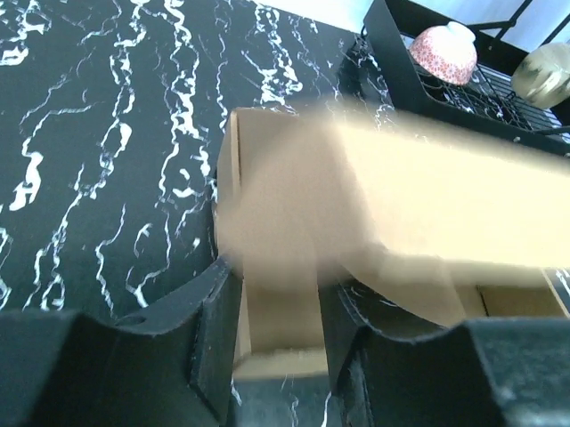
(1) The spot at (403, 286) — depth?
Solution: 30.6 cm
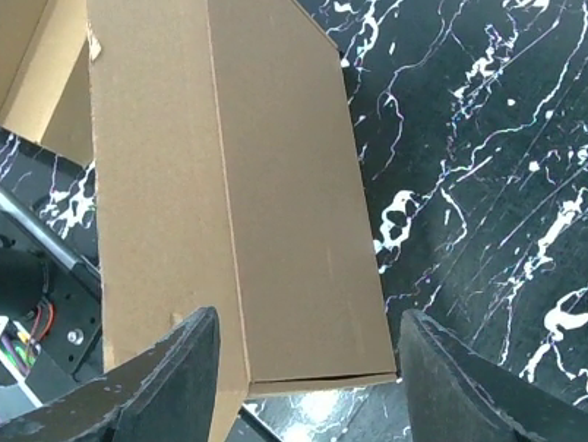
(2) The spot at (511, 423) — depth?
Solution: 7.3 cm
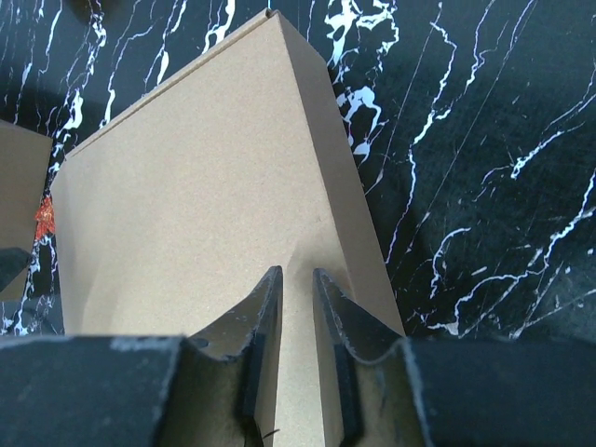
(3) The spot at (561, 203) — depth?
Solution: 16.1 cm
